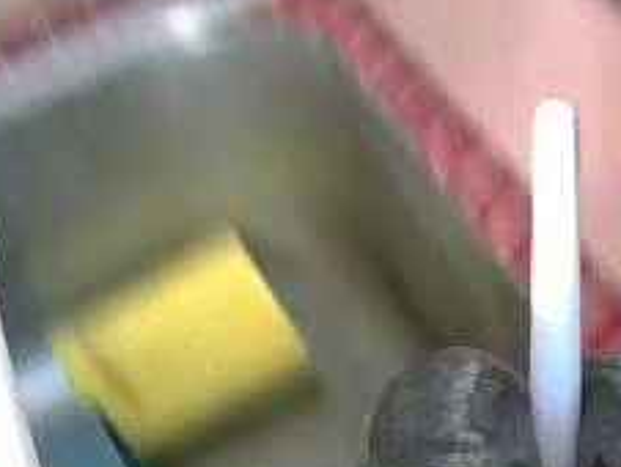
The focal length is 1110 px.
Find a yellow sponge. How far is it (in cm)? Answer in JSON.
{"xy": [182, 352], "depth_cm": 46.0}
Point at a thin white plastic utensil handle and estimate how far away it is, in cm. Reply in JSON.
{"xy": [553, 352], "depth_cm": 9.3}
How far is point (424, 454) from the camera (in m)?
0.075
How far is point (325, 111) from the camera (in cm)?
40.6
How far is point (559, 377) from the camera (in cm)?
9.2
